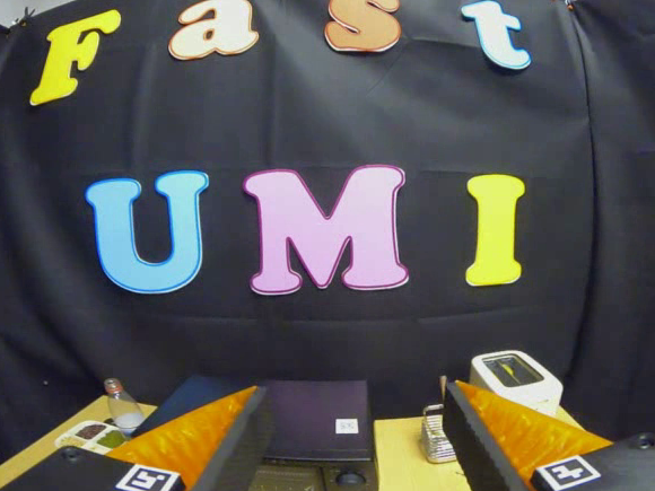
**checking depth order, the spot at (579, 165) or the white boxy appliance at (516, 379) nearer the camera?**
The white boxy appliance at (516, 379).

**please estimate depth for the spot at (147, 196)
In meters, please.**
Somewhere near 0.864 m.

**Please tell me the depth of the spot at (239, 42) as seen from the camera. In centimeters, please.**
About 85.5 cm.

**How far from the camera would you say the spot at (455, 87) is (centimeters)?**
Roughly 88.0 cm.

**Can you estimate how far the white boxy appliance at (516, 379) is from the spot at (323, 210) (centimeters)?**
It's about 59.6 cm.

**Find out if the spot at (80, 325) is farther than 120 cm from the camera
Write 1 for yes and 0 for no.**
0

